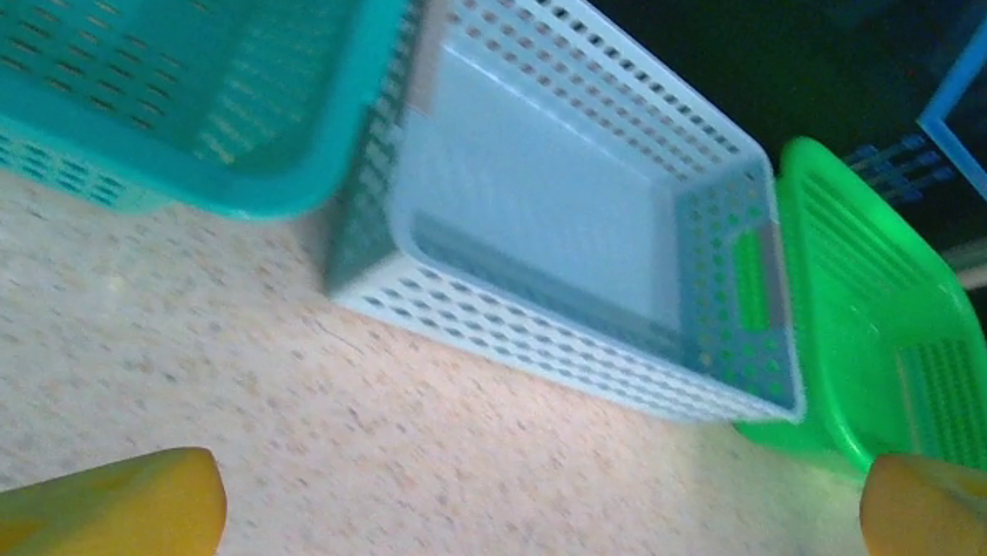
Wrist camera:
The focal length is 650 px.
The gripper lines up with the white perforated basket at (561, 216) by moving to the right.
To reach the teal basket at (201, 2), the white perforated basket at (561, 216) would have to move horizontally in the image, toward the left.
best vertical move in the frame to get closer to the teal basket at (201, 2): up
